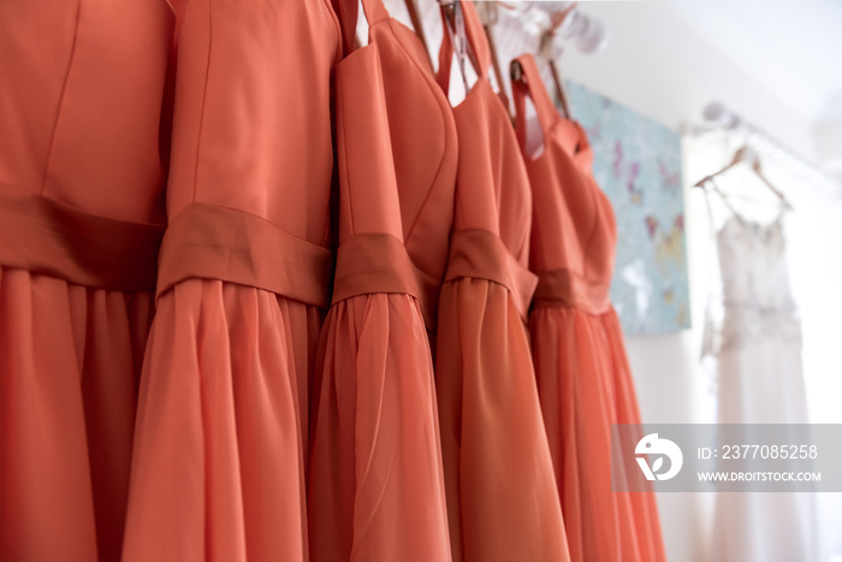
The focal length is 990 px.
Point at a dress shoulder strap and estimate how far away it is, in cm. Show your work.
Pixel: (535, 95)
Endpoints: (525, 54), (544, 137)
Size in pixels = √((544 - 525)² + (137 - 54)²) = 85 px
Physical size ≈ 20.5 cm
Depth = focal length × physical size / size in pixels = 990 × 20.5 / 85 = 238.8 cm
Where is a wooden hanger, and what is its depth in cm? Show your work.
Pixel: (753, 165)
Endpoints: (705, 176), (792, 206)
Size in pixels = √((792 - 705)² + (206 - 176)²) = 92 px
Physical size ≈ 33.1 cm
Depth = focal length × physical size / size in pixels = 990 × 33.1 / 92 = 356.2 cm
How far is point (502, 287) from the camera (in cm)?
198.9
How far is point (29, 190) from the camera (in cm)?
162.8
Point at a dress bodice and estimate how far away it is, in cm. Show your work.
Pixel: (755, 283)
Endpoints: (743, 218), (763, 338)
Size in pixels = √((763 - 743)² + (338 - 218)²) = 122 px
Physical size ≈ 43.5 cm
Depth = focal length × physical size / size in pixels = 990 × 43.5 / 122 = 353.0 cm
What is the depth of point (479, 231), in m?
1.986
